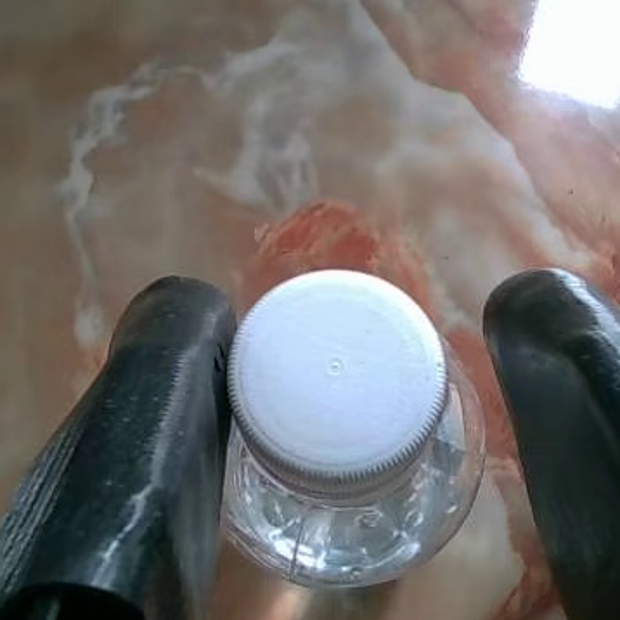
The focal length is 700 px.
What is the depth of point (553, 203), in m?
0.25
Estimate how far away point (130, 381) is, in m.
0.08
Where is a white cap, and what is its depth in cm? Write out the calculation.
Location: (338, 388)
Endpoints: (337, 271), (337, 496)
Size in pixels = 496 - 271 = 225 px
True size ~ 3.0 cm
Depth = focal length * true size / size in pixels = 700 * 3.0 / 225 = 9.3 cm
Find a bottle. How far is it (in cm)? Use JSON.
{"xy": [354, 466], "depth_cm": 8.4}
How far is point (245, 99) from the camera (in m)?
0.28
